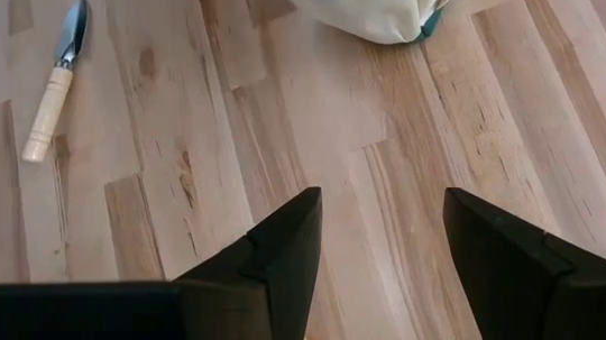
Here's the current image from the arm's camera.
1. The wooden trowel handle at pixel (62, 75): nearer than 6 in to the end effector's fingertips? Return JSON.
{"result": false}
